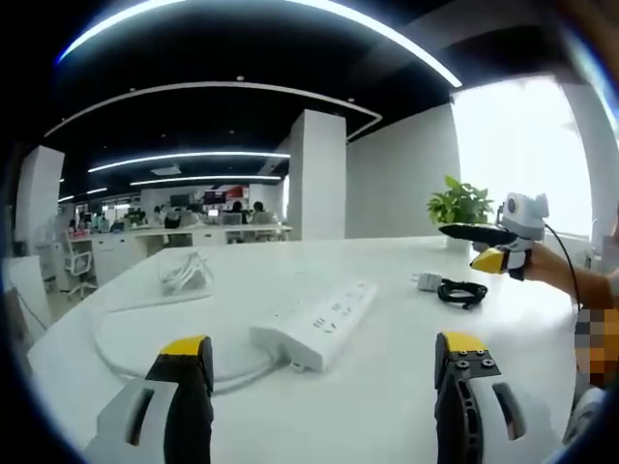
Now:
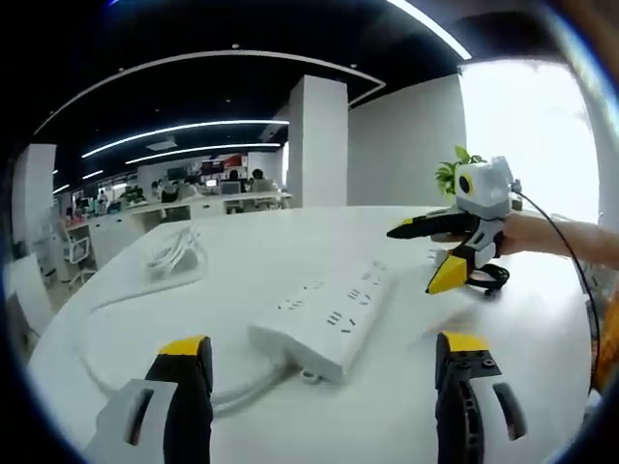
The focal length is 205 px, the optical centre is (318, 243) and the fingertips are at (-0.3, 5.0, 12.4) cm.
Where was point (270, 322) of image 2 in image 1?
[268, 325]
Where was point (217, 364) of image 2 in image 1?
[216, 361]
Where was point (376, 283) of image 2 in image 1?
[359, 299]
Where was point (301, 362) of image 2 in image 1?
[291, 355]
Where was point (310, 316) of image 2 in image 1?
[300, 321]
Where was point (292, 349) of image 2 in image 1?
[286, 344]
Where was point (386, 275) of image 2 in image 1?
[369, 293]
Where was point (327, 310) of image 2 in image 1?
[314, 317]
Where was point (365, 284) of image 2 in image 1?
[348, 300]
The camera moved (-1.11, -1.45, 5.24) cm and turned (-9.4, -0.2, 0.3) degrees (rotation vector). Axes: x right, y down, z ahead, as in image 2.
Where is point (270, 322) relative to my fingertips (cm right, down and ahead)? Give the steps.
In image 1: (268, 325)
Lens distortion: small
Corrected for the turn = (268, 325) rotated by (9.4, 0.2, -0.3) degrees = (272, 288)
Shift in y = 288 − 322 = -34 px
Pixels from centre = 288 − 243 = 45 px
Depth = (focal length × move down − pixels from centre × move ahead) / shift = (205 × (-1.45) − 45 × 5.24) / (-34) = (-297.25 − 235.8) / (-34) = -533.05 / (-34) = 15.7 cm
Right of the camera ≈ -4.0 cm
Down from the camera ≈ 6.5 cm
Offset = (right, down, depth) − fingertips = (-4.0, 6.5, 15.7) − (-0.3, 5.0, 12.4) = (-3.7, 1.5, 3.3) cm
Between the fingers? no
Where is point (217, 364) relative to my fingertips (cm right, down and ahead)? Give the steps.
In image 1: (216, 361)
Lens distortion: too large to triangulate
Depth by eye ≈ 13.4 cm
Right of the camera ≈ -8.5 cm
Down from the camera ≈ 10.2 cm
Offset = (right, down, depth) − fingertips = (-8.5, 10.2, 13.4) − (-0.3, 5.0, 12.4) = (-8.2, 5.2, 1.0) cm
Between the fingers? no
